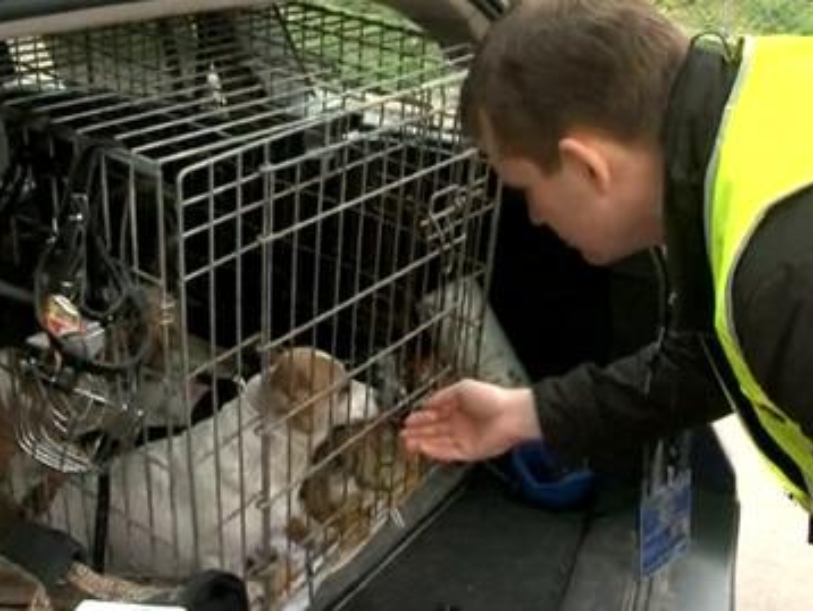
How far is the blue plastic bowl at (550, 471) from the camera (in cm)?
139.2
